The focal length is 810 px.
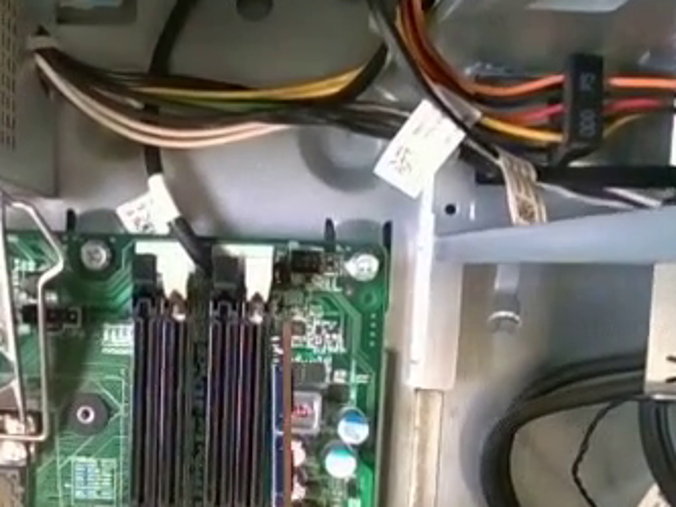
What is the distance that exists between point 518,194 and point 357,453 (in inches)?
3.18

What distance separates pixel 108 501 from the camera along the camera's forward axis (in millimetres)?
211

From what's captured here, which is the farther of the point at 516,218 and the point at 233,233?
the point at 233,233

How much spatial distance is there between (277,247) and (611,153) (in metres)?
0.093

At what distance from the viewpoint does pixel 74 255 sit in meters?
0.211

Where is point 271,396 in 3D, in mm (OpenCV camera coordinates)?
(-18, 38, 212)

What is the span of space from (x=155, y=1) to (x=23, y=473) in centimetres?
13.5

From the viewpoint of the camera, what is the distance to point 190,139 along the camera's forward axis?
216mm

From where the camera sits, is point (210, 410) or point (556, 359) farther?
point (556, 359)

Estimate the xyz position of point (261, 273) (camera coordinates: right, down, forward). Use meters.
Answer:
(-0.019, 0.005, 0.200)

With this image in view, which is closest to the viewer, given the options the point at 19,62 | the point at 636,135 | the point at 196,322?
the point at 19,62

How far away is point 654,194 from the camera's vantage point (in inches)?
8.75

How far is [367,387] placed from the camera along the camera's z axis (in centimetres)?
22.1

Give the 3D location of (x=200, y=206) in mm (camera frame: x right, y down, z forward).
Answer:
(-38, -13, 224)

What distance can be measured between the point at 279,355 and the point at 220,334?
0.017 meters

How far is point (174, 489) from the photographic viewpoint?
0.682 feet

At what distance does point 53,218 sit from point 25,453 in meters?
0.065

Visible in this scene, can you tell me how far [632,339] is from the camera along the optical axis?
0.242 meters

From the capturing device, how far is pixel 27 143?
19.1 cm

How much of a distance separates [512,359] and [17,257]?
0.142 meters

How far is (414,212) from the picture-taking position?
23.2cm

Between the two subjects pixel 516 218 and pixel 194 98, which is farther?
pixel 194 98

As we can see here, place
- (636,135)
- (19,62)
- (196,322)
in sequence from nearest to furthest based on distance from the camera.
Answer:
(19,62), (196,322), (636,135)
